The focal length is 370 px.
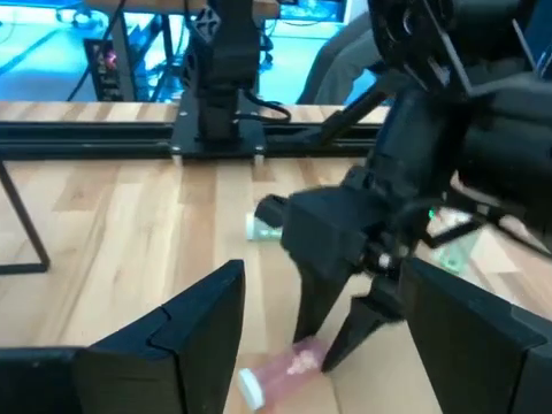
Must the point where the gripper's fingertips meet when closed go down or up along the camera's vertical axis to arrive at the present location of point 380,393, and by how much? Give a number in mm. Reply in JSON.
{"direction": "down", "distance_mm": 116}

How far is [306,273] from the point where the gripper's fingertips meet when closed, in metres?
0.156

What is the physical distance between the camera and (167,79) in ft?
7.870

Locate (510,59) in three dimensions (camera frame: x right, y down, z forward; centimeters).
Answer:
(13.7, -8.6, 21.2)

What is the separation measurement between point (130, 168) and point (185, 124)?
0.334ft

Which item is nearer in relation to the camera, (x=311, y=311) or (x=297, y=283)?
(x=311, y=311)

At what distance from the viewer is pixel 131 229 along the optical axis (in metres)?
0.390

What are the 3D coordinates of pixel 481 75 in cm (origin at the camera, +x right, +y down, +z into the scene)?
(10.9, -7.0, 19.4)

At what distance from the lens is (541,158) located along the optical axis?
0.170 meters

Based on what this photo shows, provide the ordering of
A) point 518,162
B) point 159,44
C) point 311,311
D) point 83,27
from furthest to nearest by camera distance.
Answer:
point 83,27, point 159,44, point 311,311, point 518,162

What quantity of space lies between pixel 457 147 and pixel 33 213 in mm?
411

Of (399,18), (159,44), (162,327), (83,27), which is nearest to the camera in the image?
(162,327)

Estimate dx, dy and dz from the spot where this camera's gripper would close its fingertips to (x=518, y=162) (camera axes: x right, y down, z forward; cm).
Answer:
(10.5, -4.2, 6.9)

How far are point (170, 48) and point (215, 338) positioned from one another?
274.3cm

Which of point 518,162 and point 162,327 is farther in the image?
point 518,162

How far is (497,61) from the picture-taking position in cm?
21.1

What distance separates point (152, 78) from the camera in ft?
7.563

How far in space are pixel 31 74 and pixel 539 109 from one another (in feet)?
10.979

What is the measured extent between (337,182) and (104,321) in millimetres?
310

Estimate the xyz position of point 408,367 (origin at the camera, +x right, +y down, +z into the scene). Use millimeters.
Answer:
(103, 124, 283)

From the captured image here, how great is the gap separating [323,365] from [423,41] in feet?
0.721

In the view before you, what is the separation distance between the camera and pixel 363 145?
0.533 metres

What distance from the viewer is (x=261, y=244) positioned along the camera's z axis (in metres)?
0.383

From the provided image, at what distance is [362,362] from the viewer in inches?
11.18

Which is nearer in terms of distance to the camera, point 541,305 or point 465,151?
point 465,151

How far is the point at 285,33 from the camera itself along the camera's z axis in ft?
11.238

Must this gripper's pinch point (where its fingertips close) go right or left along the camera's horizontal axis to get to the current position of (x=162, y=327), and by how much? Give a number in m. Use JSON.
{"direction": "left", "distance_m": 0.034}
